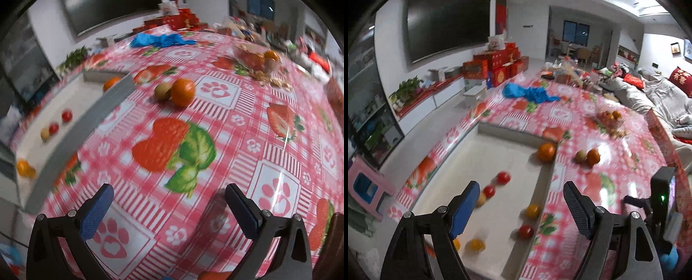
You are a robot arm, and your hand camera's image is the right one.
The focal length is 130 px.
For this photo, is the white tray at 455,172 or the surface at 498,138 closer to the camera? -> the white tray at 455,172
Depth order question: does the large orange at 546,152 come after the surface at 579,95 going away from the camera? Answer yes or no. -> no
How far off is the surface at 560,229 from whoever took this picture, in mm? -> roughly 191 mm
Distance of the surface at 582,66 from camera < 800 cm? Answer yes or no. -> yes
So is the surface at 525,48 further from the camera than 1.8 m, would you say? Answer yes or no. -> yes
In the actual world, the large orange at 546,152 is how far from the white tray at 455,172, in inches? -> roughly 7.8 in
